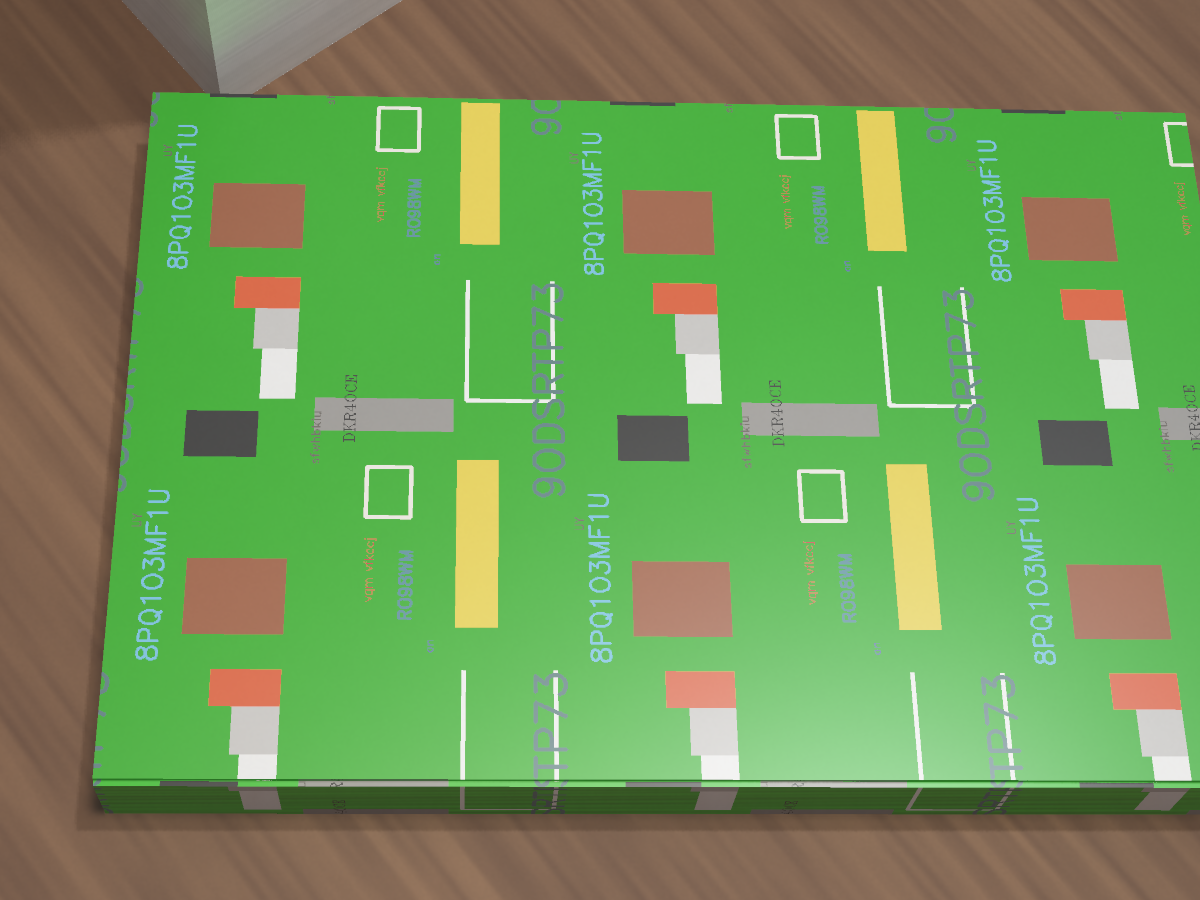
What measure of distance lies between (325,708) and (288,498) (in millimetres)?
41

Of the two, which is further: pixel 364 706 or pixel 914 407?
pixel 914 407

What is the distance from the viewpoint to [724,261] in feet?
1.42

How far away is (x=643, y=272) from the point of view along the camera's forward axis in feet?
1.41

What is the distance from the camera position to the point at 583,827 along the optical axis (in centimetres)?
39.6

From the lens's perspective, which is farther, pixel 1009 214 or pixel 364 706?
pixel 1009 214

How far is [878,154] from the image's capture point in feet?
1.46

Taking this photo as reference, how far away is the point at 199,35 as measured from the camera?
0.44 m

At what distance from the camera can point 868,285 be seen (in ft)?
1.41

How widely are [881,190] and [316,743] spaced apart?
6.19 inches

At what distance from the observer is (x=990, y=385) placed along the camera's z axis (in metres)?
0.42

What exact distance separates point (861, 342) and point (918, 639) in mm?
61

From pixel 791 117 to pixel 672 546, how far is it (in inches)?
3.88

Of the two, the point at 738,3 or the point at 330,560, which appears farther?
the point at 738,3

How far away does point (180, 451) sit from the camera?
1.333ft

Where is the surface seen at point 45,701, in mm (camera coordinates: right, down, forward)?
(-100, 45, 401)

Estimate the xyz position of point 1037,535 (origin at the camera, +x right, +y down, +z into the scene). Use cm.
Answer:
(8.0, 1.6, 40.9)

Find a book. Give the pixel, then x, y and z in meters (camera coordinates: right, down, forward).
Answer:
(657, 461), at (0.011, 0.002, 0.411)
